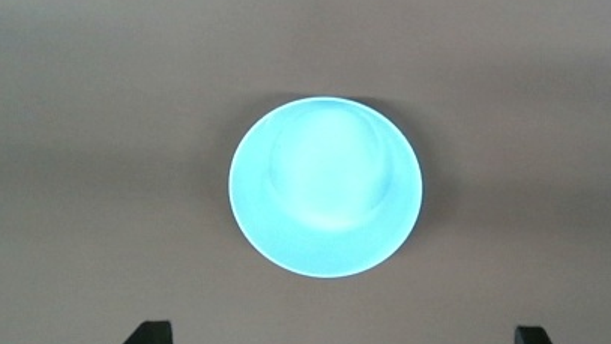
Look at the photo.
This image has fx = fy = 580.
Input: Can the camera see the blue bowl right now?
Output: yes
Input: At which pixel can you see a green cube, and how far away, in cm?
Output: I'd need a view that shows the green cube, and this one doesn't.
